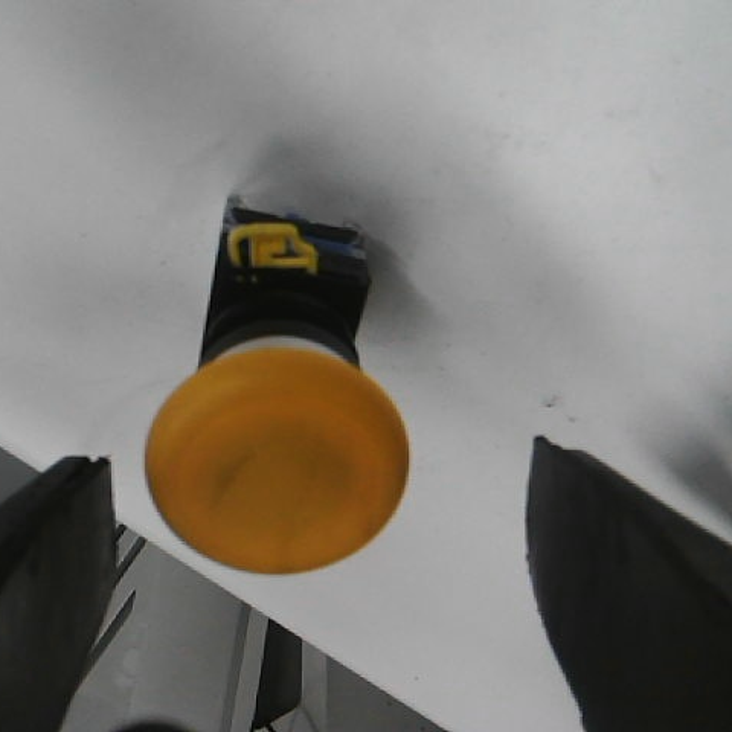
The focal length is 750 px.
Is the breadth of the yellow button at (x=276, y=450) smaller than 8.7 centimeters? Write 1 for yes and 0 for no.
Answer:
1
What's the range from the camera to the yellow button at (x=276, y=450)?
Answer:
Estimated at 105 millimeters.
